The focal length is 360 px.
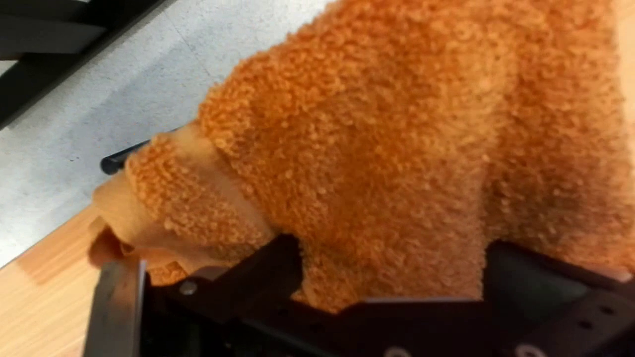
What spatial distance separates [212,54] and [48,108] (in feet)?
1.196

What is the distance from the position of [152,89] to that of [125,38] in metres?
0.101

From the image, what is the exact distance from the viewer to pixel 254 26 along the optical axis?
666mm

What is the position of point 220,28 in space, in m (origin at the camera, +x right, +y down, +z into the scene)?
(-0.178, -0.277, 0.672)

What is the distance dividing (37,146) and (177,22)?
1.344ft

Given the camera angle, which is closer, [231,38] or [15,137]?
[231,38]

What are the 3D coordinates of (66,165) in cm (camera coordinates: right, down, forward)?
(-53.4, -2.8, 77.9)

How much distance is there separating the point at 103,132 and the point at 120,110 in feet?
0.207

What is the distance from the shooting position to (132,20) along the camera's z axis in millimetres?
635

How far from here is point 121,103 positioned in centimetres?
72.9

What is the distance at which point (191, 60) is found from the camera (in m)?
0.694

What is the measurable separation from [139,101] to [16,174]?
0.339 meters

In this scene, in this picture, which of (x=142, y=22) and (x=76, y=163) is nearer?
(x=142, y=22)

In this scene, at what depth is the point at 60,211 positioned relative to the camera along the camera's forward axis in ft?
2.674

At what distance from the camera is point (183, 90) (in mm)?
713

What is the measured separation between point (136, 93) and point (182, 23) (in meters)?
0.168

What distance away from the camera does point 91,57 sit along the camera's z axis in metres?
0.669

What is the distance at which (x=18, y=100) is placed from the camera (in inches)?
27.83

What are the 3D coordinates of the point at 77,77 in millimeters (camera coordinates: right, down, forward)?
(-470, -200, 717)

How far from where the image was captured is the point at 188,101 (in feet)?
2.363

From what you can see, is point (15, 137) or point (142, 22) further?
point (15, 137)
